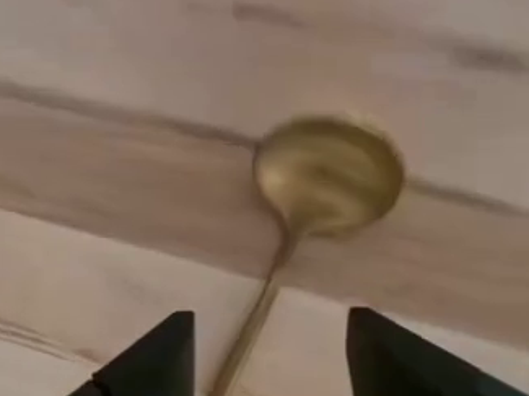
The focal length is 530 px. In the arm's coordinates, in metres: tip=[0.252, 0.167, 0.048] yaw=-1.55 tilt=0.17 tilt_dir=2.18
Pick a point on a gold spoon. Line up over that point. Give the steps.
Gold spoon: at (319, 193)
Spot straight below the gripper: (284, 224)
Error right in the picture ≈ 0.010 m
Error up in the picture ≈ 0.011 m
Picture right, in the arm's axes = (cos(yaw), sin(yaw)) = (cos(-1.55), sin(-1.55)) = (0.021, -1.000)
Picture up, in the arm's axes = (-sin(yaw), cos(yaw)) = (1.000, 0.021)
Move = error right × picture right + error up × picture up = 0.010 × (0.021, -1.000) + 0.011 × (1.000, 0.021) = (0.011, -0.010) m
Target = tip + move = (0.252, 0.167) + (0.011, -0.010) = (0.263, 0.157) m
Distance to move = √(0.011² + (-0.010)²) = 0.015 m
Lined up before moving (within 0.02 m)? 0.015 < 0.02, so yes
